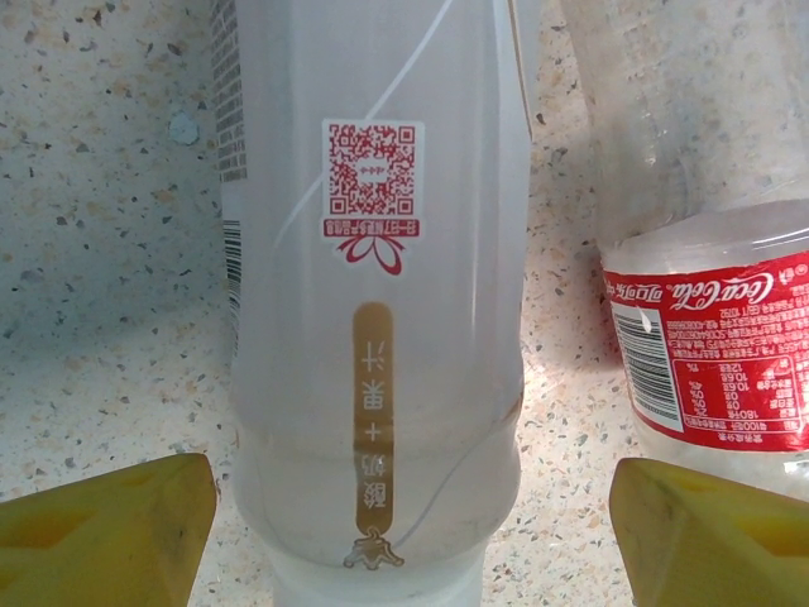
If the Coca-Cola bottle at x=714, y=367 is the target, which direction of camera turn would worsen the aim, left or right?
left

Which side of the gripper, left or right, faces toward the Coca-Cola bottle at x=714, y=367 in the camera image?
right

